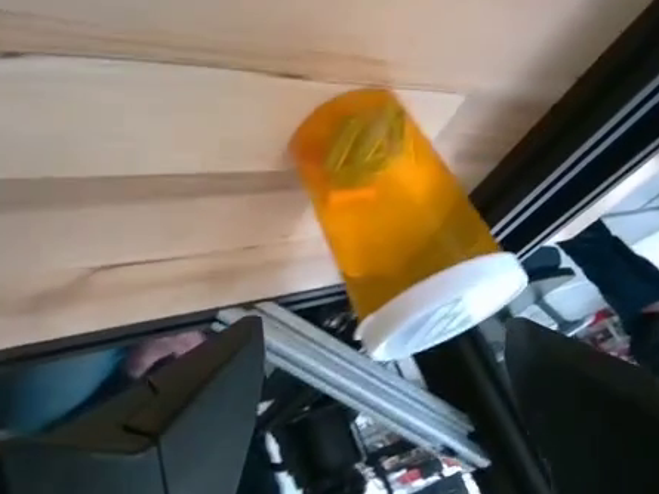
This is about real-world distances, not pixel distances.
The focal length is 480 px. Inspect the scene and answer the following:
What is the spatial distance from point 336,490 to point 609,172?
33.6 cm

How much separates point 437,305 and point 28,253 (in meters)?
0.124

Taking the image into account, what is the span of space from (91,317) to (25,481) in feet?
0.567

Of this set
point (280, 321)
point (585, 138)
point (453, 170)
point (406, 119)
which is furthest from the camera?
point (280, 321)

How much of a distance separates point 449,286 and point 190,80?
0.259 feet

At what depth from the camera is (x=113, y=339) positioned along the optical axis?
0.205 metres

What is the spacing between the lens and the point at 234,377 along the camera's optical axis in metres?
0.084

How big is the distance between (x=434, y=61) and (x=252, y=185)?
7.0cm

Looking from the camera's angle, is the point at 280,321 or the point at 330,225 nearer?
the point at 330,225

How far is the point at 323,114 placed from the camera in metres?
0.139

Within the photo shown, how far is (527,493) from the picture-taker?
21.0cm

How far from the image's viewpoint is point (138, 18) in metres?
0.100

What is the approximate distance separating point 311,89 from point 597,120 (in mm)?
110

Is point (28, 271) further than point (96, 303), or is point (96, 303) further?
point (96, 303)

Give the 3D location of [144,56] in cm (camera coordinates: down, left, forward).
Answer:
(-4.2, 4.1, 10.8)

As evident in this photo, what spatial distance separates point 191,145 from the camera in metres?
0.137

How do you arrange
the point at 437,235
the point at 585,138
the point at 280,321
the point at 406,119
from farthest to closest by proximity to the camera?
the point at 280,321
the point at 585,138
the point at 406,119
the point at 437,235

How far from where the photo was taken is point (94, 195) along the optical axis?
5.46 inches

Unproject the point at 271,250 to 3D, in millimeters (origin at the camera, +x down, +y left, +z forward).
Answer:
(2, 25, 208)

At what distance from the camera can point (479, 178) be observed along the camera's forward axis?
0.221 m

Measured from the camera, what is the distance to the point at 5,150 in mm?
115

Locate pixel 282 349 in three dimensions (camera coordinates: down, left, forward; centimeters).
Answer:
(5.0, 2.3, 23.3)
